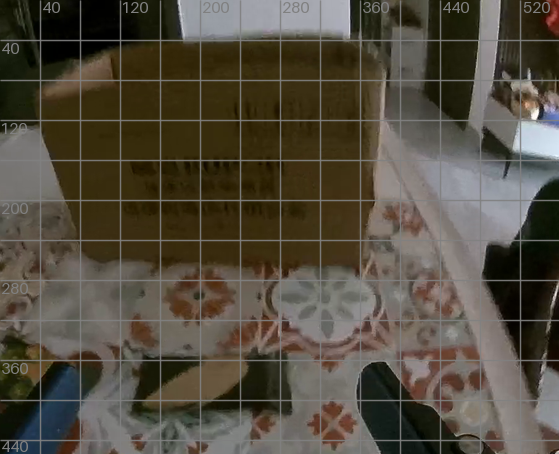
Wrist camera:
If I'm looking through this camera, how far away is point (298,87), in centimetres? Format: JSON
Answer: {"estimate_cm": 21}
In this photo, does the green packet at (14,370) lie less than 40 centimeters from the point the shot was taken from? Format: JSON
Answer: {"estimate": true}
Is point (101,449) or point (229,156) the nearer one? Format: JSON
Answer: {"estimate": "point (101,449)"}
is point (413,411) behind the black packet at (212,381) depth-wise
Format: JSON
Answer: {"estimate": false}
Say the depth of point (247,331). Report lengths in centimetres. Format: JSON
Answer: {"estimate_cm": 24}
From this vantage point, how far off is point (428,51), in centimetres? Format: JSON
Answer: {"estimate_cm": 292}
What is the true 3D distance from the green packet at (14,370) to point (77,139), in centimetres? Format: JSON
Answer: {"estimate_cm": 16}
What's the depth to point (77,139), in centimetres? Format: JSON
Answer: {"estimate_cm": 23}
